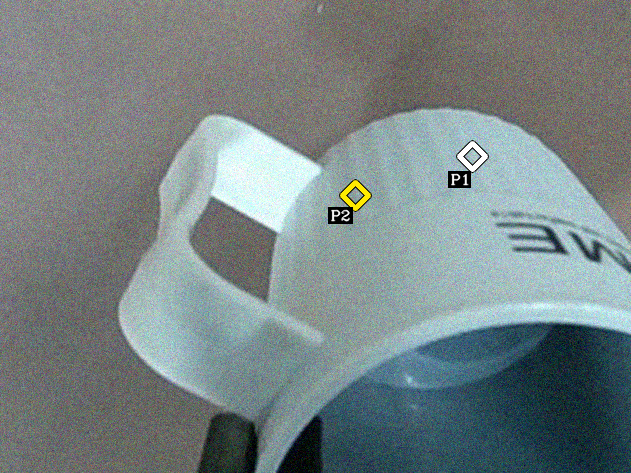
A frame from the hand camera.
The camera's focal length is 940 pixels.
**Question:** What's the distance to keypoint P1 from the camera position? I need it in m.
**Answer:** about 0.196 m

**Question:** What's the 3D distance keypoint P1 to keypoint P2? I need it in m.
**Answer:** about 0.027 m

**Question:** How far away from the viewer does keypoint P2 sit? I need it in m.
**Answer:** about 0.190 m

